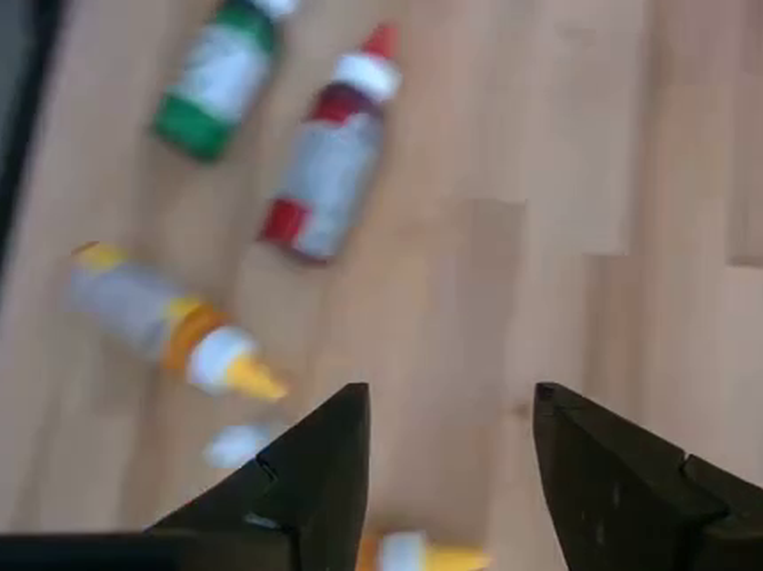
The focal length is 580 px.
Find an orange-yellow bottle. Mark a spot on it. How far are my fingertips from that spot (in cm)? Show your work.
Where the fingertips would meet: pixel (464, 415), depth ~ 10.9 cm
Orange-yellow bottle: pixel (171, 328), depth ~ 25.3 cm
Forward = object depth - fingertip depth = 25.3 - 10.9 = 14.4 cm
Right of the fingertips ~ -11.4 cm
Down from the fingertips ~ -1.3 cm
Straight-line distance = sqrt(forward**2 + right**2 + down**2) = sqrt(14.4**2 + (-11.4)**2 + (-1.3)**2) = 18.4 cm
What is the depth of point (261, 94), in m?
0.299
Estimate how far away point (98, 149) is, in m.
0.314
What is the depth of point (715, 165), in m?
0.251
